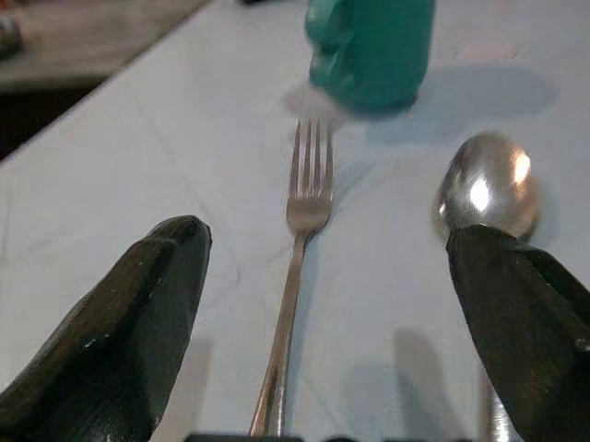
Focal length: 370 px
Input: How far into the scene is the fork, counting from the camera?
Output: Roughly 16.1cm
Input: Can you see a spoon?
Output: Yes
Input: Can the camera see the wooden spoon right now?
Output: No
